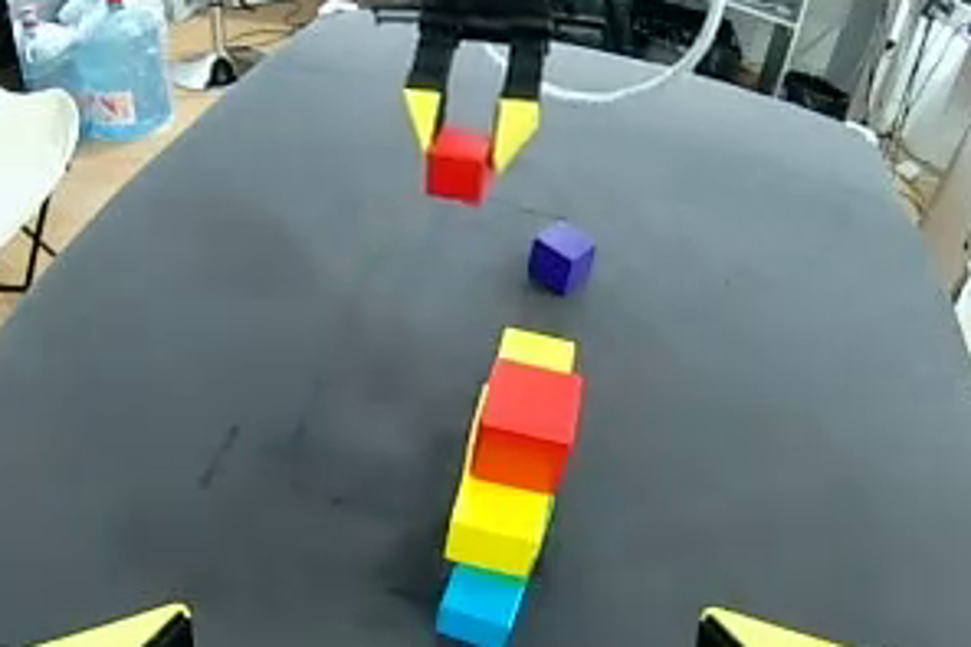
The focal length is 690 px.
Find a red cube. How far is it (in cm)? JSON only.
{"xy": [529, 402], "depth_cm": 22.3}
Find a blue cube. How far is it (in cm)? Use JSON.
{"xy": [480, 605], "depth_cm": 26.4}
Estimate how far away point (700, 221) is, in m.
0.518
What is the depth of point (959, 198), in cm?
169.0
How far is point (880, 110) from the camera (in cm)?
226.4
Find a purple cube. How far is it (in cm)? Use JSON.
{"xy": [559, 261], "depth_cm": 42.3}
